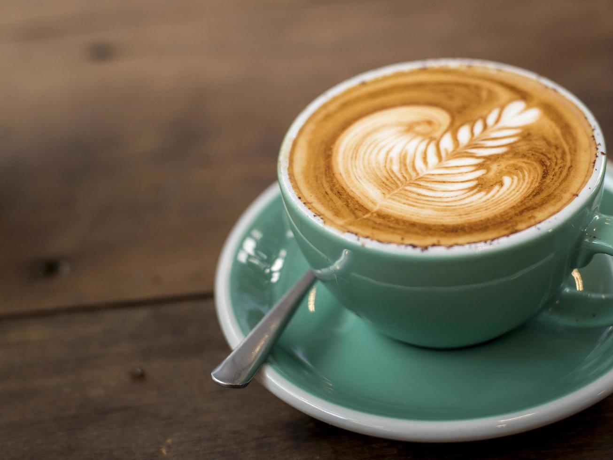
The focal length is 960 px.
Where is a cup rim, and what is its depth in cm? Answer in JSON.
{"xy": [441, 249], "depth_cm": 27.8}
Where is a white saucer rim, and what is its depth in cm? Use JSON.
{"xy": [474, 423], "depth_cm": 28.2}
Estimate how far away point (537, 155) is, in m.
0.32
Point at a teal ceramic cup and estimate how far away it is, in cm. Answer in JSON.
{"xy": [477, 269], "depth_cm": 28.0}
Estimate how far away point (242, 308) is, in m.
0.33
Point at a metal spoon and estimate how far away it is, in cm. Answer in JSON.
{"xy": [261, 338], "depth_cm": 31.3}
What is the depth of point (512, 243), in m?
0.28
